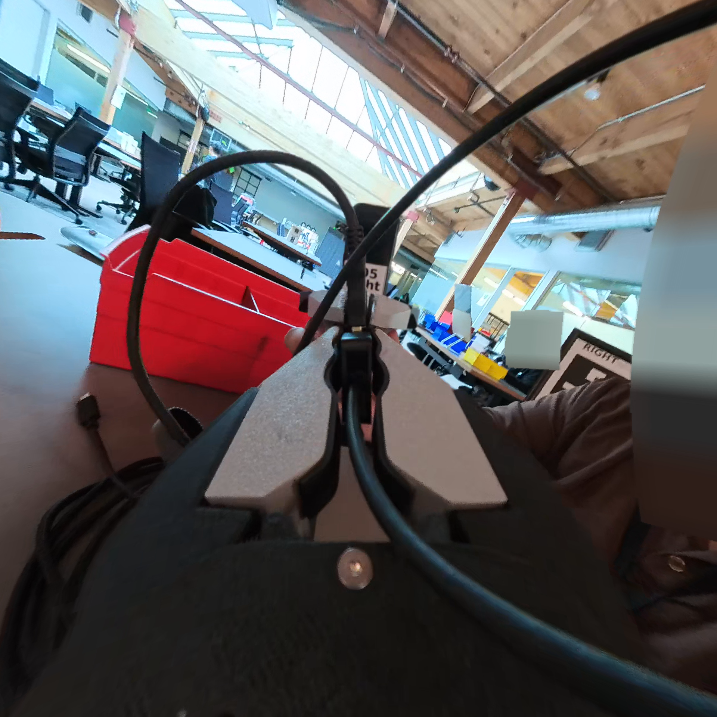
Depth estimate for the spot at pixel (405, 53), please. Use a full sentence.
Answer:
As far as I can tell, the spot at pixel (405, 53) is 343 centimeters from the camera.
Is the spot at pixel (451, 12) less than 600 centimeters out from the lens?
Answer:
yes
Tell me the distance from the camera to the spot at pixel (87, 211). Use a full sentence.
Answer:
The camera sees the spot at pixel (87, 211) at a depth of 346 centimeters.
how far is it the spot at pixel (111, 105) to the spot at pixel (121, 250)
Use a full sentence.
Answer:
Between the spot at pixel (111, 105) and the spot at pixel (121, 250), the distance is 729 centimeters.
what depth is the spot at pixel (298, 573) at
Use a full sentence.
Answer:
The spot at pixel (298, 573) lies at roughly 5 centimeters from the camera.
